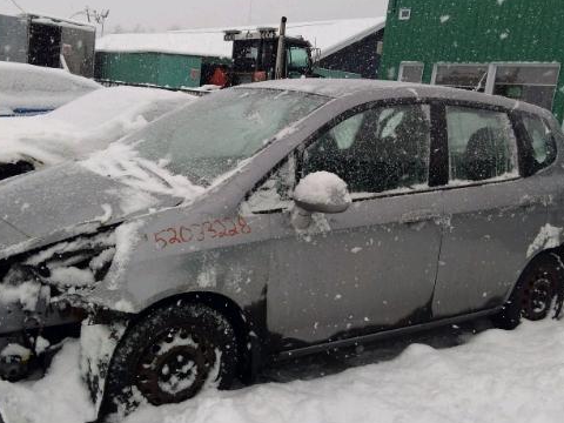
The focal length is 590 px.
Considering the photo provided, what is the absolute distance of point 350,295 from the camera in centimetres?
324

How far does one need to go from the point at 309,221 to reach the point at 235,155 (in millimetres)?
537

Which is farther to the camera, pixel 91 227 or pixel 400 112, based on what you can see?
pixel 400 112

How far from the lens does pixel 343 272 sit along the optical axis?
10.4 ft

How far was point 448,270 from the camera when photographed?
11.9ft

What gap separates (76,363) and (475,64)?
1402 centimetres

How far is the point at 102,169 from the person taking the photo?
11.0 feet

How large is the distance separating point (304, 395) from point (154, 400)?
2.65ft

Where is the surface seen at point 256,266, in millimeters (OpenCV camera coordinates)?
(-126, 271, 2897)

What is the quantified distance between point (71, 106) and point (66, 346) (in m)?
4.62

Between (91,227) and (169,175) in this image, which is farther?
(169,175)

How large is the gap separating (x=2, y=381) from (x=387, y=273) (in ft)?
6.69

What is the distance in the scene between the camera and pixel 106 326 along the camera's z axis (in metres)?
2.52

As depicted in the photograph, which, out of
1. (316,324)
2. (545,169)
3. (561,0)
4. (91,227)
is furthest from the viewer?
(561,0)

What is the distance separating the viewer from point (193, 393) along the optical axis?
2.81 m

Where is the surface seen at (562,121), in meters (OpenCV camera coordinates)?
(6.08, -1.95, 13.06)

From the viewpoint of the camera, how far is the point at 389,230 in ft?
10.9

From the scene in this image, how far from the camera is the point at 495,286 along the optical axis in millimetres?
3917

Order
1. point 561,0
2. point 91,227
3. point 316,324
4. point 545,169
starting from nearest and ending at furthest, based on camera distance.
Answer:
1. point 91,227
2. point 316,324
3. point 545,169
4. point 561,0

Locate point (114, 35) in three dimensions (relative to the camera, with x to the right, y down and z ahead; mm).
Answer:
(-12968, -13605, 44748)

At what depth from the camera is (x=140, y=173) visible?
323cm

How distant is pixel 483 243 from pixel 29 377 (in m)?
2.73
